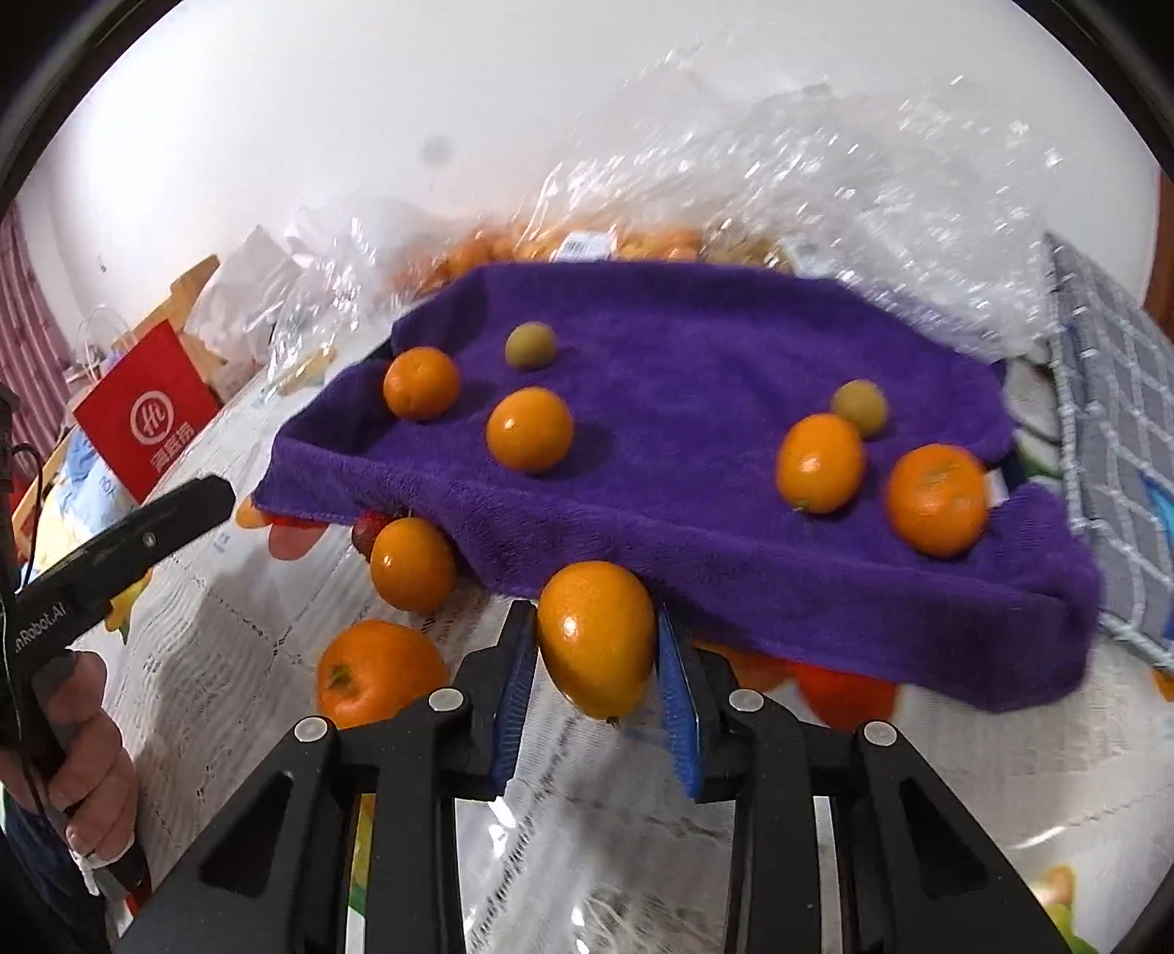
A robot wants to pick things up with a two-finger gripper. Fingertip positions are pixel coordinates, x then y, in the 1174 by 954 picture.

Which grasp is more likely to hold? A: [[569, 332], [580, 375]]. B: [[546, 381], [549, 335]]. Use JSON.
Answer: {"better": "B", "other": "slips"}

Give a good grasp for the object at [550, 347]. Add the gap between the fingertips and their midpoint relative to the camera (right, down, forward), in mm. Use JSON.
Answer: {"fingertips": [[489, 355], [585, 359]], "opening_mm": 61, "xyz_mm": [-33, -80, 242]}

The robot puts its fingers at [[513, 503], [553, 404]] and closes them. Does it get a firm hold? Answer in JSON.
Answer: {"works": true}

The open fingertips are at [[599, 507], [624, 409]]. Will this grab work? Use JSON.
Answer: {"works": false, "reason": "misses"}

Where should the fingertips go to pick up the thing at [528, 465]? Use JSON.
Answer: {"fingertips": [[464, 436], [627, 437]]}

